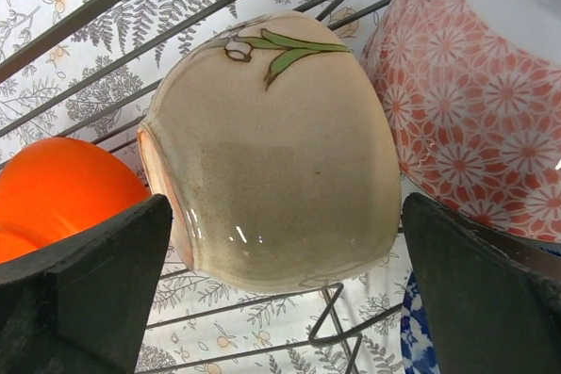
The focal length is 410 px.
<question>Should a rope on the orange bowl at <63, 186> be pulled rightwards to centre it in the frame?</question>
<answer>yes</answer>
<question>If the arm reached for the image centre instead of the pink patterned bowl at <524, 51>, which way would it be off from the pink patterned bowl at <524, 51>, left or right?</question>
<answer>left</answer>
